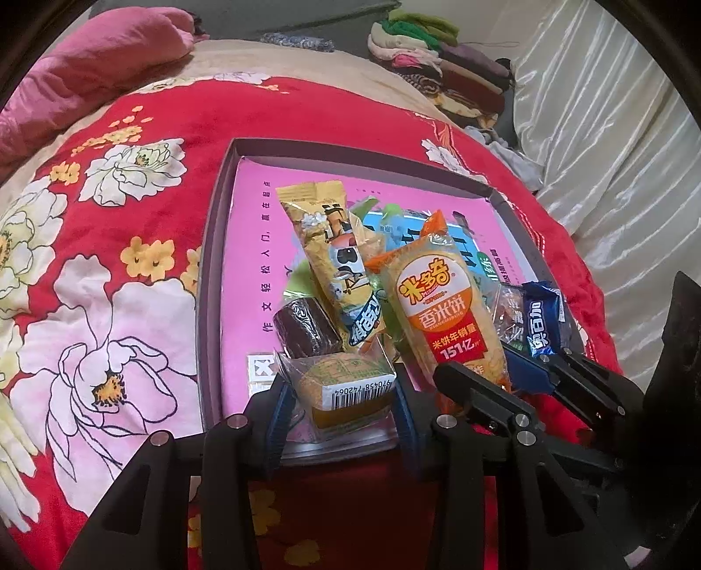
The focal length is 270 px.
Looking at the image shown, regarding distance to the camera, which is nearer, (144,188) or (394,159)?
(144,188)

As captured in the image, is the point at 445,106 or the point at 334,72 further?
the point at 445,106

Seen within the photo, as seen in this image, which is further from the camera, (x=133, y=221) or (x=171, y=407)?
(x=133, y=221)

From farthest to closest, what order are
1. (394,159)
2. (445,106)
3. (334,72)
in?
(445,106), (334,72), (394,159)

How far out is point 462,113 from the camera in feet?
4.059

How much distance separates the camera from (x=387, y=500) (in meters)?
0.106

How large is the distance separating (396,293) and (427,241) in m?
0.030

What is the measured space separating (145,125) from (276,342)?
1.014 ft

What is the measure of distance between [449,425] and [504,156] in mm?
1530

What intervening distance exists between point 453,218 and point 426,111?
0.558m

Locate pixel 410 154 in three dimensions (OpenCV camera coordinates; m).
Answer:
(0.090, -0.202, 0.327)

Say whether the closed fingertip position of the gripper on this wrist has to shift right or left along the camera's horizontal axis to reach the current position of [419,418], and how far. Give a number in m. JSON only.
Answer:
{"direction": "right", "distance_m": 0.024}

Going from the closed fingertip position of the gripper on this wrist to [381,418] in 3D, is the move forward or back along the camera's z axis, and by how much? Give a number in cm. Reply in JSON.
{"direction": "back", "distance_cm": 2.7}

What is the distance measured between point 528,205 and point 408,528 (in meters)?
0.486

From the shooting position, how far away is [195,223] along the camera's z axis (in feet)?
0.509

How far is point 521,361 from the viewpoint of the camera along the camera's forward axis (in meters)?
0.126

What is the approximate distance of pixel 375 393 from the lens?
9.5cm

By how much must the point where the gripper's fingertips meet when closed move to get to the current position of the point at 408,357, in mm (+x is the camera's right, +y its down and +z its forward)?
(34, -4, 10)

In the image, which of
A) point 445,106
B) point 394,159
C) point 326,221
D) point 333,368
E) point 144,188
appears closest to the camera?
point 333,368

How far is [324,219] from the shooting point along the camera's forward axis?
0.114m

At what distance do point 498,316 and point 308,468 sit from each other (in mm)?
152

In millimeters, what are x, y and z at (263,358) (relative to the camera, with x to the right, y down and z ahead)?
(-41, 29, 130)

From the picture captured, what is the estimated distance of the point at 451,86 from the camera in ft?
3.790

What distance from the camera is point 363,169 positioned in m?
0.235

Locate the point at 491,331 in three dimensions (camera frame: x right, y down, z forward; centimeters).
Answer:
(7.2, 1.5, 11.9)

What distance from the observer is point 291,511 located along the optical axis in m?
0.090

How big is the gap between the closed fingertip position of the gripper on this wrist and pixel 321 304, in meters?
0.036
